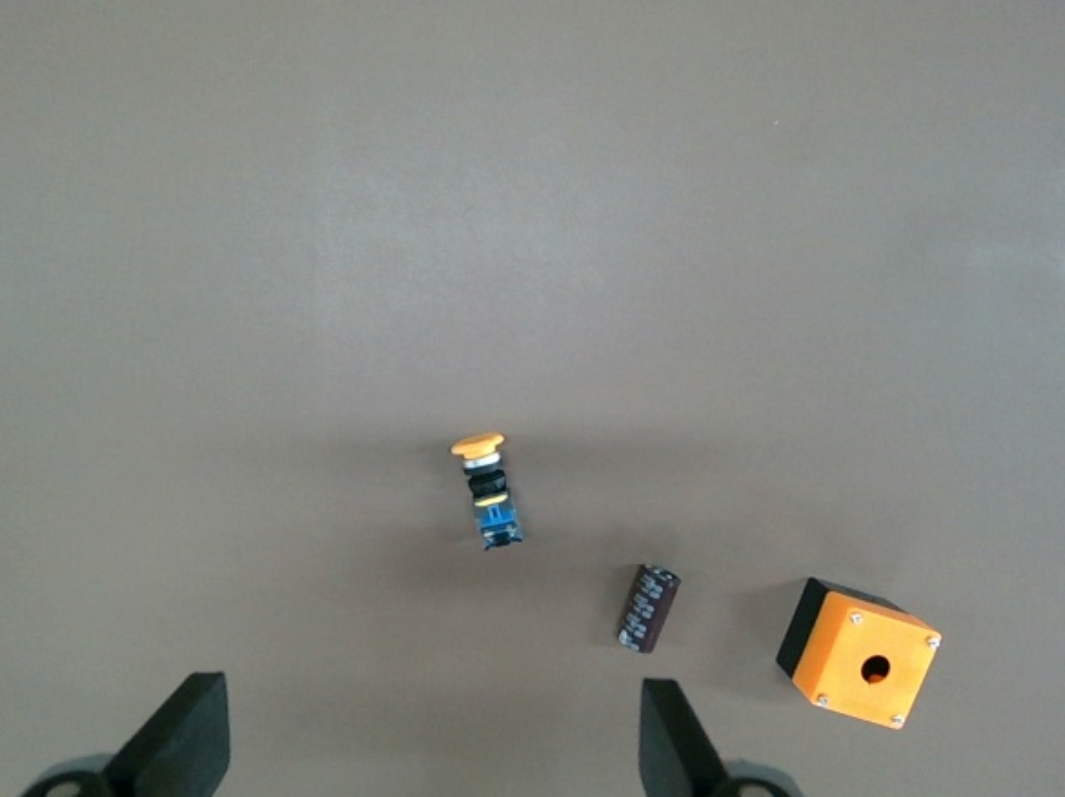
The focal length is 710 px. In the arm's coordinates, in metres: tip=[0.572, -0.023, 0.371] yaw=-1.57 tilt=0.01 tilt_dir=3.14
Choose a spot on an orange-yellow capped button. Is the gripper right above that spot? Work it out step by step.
Orange-yellow capped button: pixel (486, 490)
Going straight down, the gripper lands at: (467, 462)
Offset right in the picture ≈ 0.014 m
Offset up in the picture ≈ -0.020 m
Picture right, in the arm's axes = (cos(yaw), sin(yaw)) = (cos(-1.57), sin(-1.57)) = (0.001, -1.000)
Picture up, in the arm's axes = (-sin(yaw), cos(yaw)) = (1.000, 0.001)
Move = offset right × picture right + offset up × picture up = 0.014 × (0.001, -1.000) + (-0.020) × (1.000, 0.001) = (-0.020, -0.014) m
Goal = tip + move = (0.572, -0.023) + (-0.020, -0.014) = (0.552, -0.037) m
Distance to move = √((-0.020)² + (-0.014)²) = 0.024 m
Lined up (within 0.02 m)? 0.024 ≥ 0.02, so no
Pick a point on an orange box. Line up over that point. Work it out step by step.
Orange box: pixel (858, 652)
Going straight down, the gripper lands at: (467, 462)
Offset right in the picture ≈ 0.274 m
Offset up in the picture ≈ -0.133 m
Picture right, in the arm's axes = (cos(yaw), sin(yaw)) = (cos(-1.57), sin(-1.57)) = (0.001, -1.000)
Picture up, in the arm's axes = (-sin(yaw), cos(yaw)) = (1.000, 0.001)
Move = offset right × picture right + offset up × picture up = 0.274 × (0.001, -1.000) + (-0.133) × (1.000, 0.001) = (-0.133, -0.274) m
Goal = tip + move = (0.572, -0.023) + (-0.133, -0.274) = (0.439, -0.297) m
Distance to move = √((-0.133)² + (-0.274)²) = 0.305 m
Lined up to begin with (within 0.02 m)? 0.305 ≥ 0.02, so no
